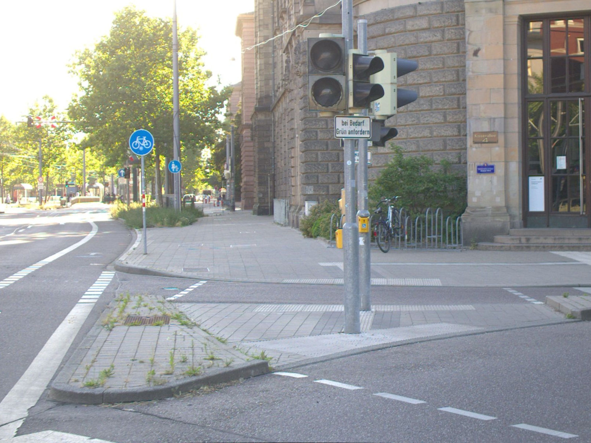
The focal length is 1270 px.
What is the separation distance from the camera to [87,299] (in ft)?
59.1

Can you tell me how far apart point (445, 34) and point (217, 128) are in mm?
42837

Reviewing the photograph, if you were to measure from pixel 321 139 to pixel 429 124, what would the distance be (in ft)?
25.1

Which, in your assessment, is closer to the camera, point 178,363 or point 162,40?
point 178,363

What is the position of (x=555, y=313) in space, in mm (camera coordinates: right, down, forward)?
(3115, 1095, 15188)

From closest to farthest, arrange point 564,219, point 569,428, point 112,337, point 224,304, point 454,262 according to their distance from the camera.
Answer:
point 569,428 < point 112,337 < point 224,304 < point 454,262 < point 564,219

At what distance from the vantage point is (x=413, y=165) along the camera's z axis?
30539 mm

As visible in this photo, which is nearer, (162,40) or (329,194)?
(329,194)

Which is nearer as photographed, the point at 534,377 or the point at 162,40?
the point at 534,377

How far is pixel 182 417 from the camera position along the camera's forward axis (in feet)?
28.0

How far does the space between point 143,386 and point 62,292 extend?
10.5m

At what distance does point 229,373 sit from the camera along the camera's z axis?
9.92 meters

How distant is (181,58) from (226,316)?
187 ft

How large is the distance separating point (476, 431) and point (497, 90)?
2258 centimetres

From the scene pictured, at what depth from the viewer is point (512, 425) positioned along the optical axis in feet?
27.8

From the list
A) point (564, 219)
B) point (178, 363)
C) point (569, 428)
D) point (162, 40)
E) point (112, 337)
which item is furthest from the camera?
point (162, 40)

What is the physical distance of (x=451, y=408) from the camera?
903 centimetres

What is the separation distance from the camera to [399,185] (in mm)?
31068

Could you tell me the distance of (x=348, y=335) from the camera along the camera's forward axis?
43.3ft

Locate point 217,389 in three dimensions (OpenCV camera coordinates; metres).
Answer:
(-0.58, 1.24, 9.41)

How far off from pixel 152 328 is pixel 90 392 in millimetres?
4188

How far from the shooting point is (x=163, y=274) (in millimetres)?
23647

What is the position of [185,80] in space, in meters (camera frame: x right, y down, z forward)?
(-6.26, -7.96, 71.70)
